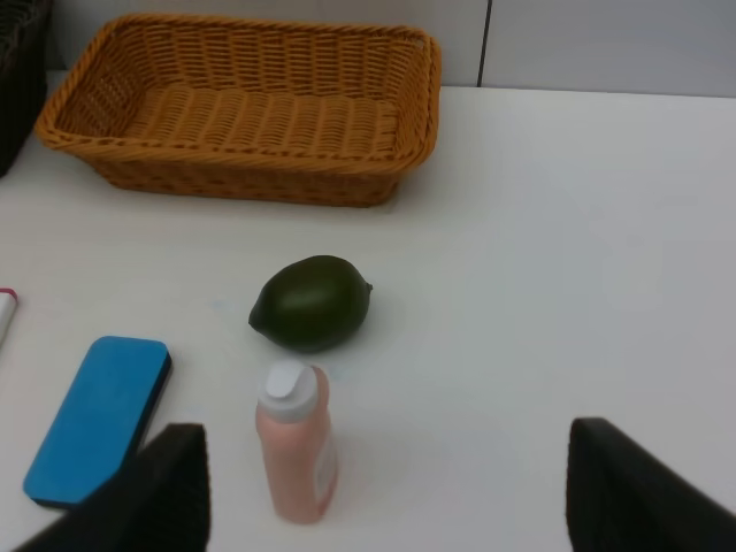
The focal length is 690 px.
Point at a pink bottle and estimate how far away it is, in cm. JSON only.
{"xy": [297, 442], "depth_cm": 31.1}
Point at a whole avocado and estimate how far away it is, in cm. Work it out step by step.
Location: (312, 301)
Edges: (288, 349), (339, 257)
Size in the image = √((339 − 288)² + (349 − 257)²) = 105 px
True size ≈ 6.7 cm
Distance = focal length × true size ÷ size in the image = 690 × 6.7 ÷ 105 = 44.0 cm
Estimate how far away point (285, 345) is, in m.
0.435
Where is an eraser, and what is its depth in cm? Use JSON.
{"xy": [98, 418], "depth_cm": 39.8}
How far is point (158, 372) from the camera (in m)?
0.421
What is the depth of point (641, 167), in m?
0.563
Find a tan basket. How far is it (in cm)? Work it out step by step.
Location: (231, 173)
Edges: (48, 100), (438, 119)
Size in the image = √((438 − 48)² + (119 − 100)²) = 390 px
True size ≈ 29.1 cm
Distance = focal length × true size ÷ size in the image = 690 × 29.1 ÷ 390 = 51.5 cm
